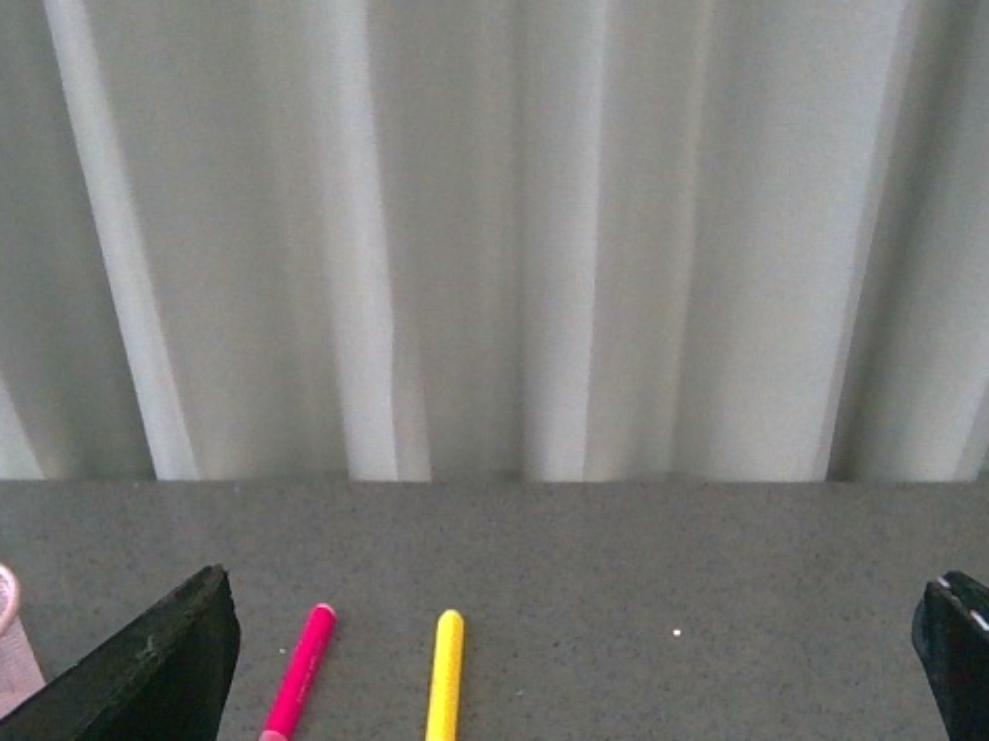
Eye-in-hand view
- Exercise: find the lateral displacement from the fingertips to the pink pen @ <288, 700>. A rough figure will do.
- Looks like 12 cm to the left.
- How far ahead of your fingertips is the pink pen @ <288, 700>, counting only the way the gripper faces? A rough figure will do.
- 23 cm from the fingertips.
- Up or down, going by the wrist camera, to point the end effector at the pink pen @ <288, 700>?
- Down from the camera's view.
